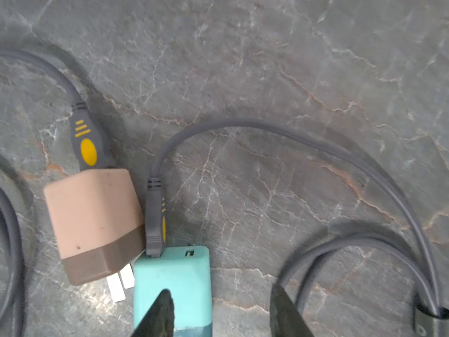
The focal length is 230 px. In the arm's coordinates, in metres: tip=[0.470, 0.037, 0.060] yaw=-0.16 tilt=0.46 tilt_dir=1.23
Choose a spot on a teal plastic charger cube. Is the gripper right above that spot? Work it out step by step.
Teal plastic charger cube: at (179, 271)
Spot straight below the gripper: (213, 276)
Error right in the image ≈ -0.018 m
Error up in the image ≈ 0.004 m
Image right, in the arm's axes = (cos(yaw), sin(yaw)) = (cos(-0.16), sin(-0.16)) = (0.987, -0.159)
Image up, in the arm's axes = (-sin(yaw), cos(yaw)) = (0.159, 0.987)
Move = error right × image right + error up × image up = -0.018 × (0.987, -0.159) + 0.004 × (0.159, 0.987) = (-0.017, 0.007) m
New position = tip + move = (0.470, 0.037) + (-0.017, 0.007) = (0.453, 0.044) m
Distance to move = √((-0.017)² + 0.007²) = 0.018 m
Lined up (within 0.02 m)? 0.018 < 0.02, so yes
